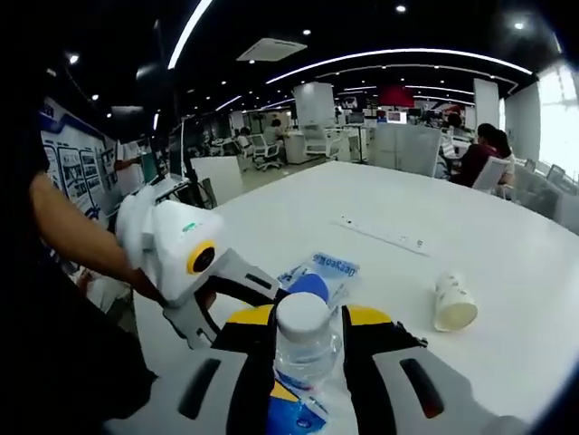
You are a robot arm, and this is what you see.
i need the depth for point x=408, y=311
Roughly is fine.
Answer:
Close to 27 centimeters.
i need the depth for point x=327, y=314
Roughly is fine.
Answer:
Close to 11 centimeters.
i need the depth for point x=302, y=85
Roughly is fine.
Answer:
Close to 484 centimeters.
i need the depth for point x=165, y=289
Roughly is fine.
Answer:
Close to 10 centimeters.
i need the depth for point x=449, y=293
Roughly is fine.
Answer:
Close to 21 centimeters.
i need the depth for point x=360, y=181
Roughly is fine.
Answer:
Close to 83 centimeters.
